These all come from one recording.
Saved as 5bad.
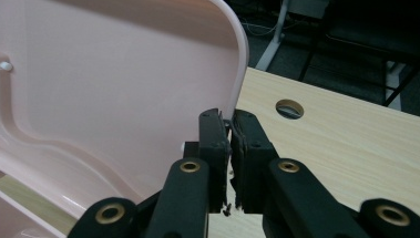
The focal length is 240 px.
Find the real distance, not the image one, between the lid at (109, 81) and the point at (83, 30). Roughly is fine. ~4 centimetres
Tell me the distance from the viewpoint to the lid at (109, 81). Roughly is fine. ~18 centimetres
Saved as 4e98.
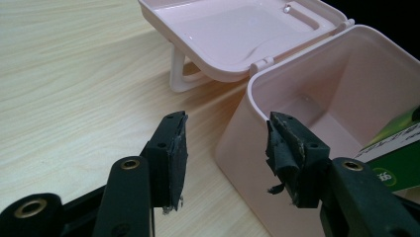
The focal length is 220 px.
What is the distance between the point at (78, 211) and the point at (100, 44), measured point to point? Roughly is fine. ~31 centimetres
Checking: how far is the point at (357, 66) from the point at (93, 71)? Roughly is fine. ~35 centimetres
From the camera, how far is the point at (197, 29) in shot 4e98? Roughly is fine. ~24 centimetres
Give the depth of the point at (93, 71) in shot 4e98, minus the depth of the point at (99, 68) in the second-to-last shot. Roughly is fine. 11 centimetres
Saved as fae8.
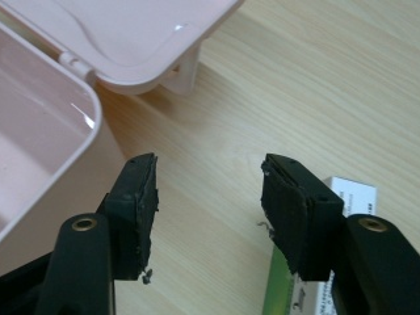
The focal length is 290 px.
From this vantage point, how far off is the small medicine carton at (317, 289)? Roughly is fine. ~17 centimetres
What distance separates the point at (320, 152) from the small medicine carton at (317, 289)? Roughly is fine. ~16 centimetres
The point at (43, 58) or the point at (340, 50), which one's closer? the point at (43, 58)
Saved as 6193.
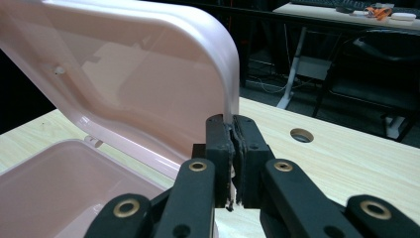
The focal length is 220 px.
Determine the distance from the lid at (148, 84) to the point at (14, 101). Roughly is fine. ~117 centimetres
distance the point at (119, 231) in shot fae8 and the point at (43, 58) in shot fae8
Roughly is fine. ~13 centimetres
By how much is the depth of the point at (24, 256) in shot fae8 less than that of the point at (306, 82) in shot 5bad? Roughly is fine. 132 centimetres
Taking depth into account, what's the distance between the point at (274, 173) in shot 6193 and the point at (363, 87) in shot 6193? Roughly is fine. ~133 centimetres
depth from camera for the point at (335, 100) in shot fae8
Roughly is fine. ~31 centimetres
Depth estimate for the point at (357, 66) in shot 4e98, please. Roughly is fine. ~28 centimetres
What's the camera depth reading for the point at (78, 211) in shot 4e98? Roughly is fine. ~6 centimetres
